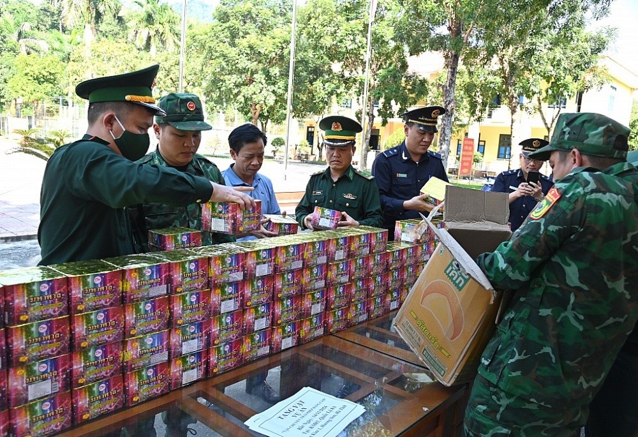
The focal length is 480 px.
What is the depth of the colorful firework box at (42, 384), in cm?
112.6
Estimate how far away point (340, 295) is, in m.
1.973
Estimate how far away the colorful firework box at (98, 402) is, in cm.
125.8
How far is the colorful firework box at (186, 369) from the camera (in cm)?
146.4
